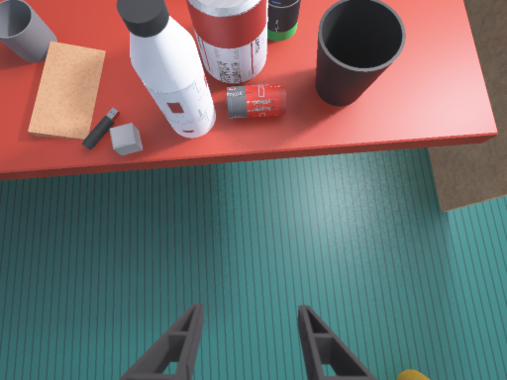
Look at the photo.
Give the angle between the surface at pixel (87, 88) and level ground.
12°
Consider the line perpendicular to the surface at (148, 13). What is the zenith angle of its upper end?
0°
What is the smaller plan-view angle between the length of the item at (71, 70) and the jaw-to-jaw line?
86°
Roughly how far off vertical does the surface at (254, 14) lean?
0°
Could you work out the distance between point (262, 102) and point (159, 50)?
12.8 cm
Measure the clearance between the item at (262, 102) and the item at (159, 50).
1.4 cm
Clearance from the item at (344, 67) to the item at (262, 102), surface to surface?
3.5 cm
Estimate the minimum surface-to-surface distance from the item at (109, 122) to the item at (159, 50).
5.5 cm
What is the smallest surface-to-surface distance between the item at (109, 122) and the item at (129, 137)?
1.2 cm
